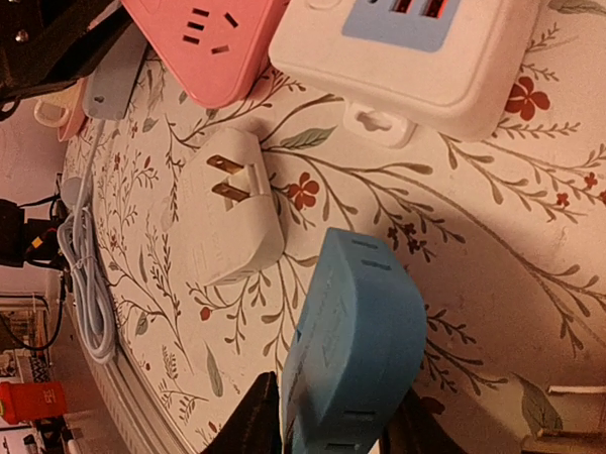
Question: which side of the image does the white plug @ <232, 212> need to move toward to line up with the gripper?
Answer: Right.

Question: Image-space vertical direction needed to move the white plug @ <232, 212> onto the blue plug @ <354, 343>: up or down?
Answer: Down.

Question: On the image's horizontal axis, does the blue plug @ <354, 343> fall left or right of the white plug @ <232, 212>?
Answer: Right.

Question: So to get the blue plug @ <354, 343> to the white plug @ <232, 212>, are we moving it closer to the camera or farther from the camera?
Answer: Farther.

